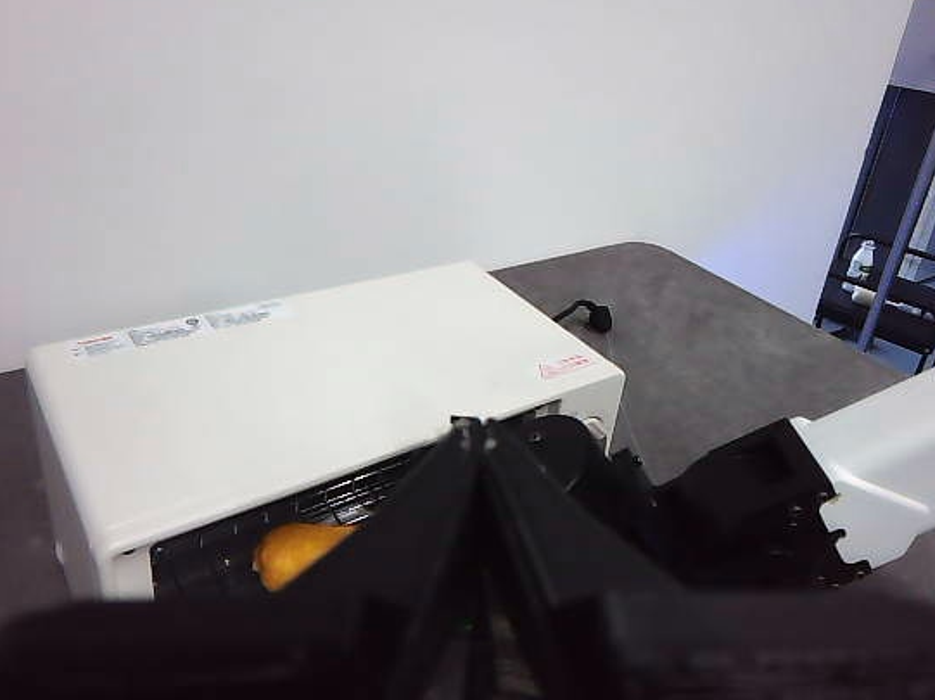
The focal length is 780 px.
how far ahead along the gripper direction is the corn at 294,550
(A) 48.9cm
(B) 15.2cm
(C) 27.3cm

C

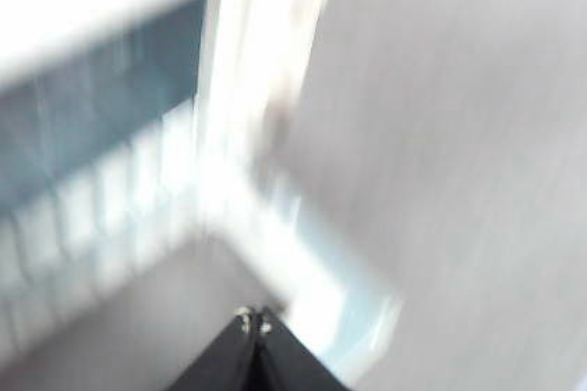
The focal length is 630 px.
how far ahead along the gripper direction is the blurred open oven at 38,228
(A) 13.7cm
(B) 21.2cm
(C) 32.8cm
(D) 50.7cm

B

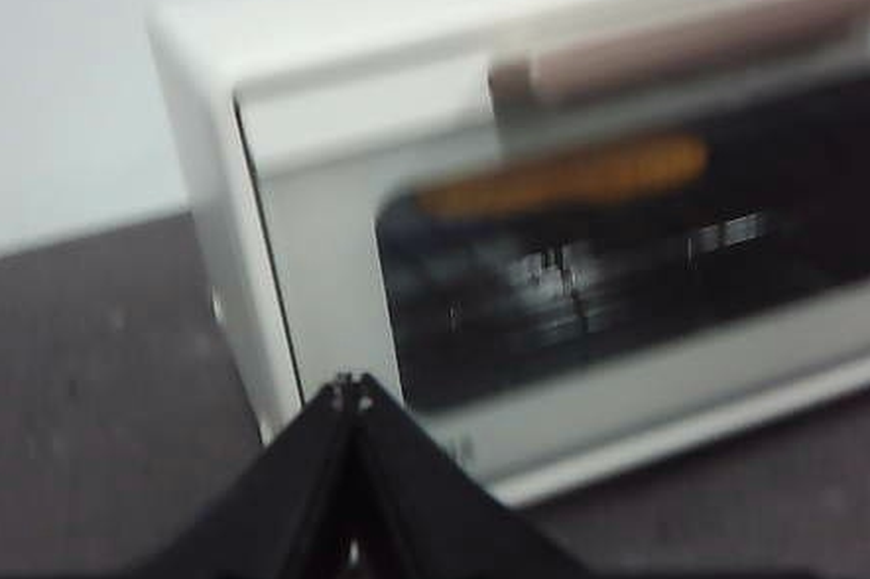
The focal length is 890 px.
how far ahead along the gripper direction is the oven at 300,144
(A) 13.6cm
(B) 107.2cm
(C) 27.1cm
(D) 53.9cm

A

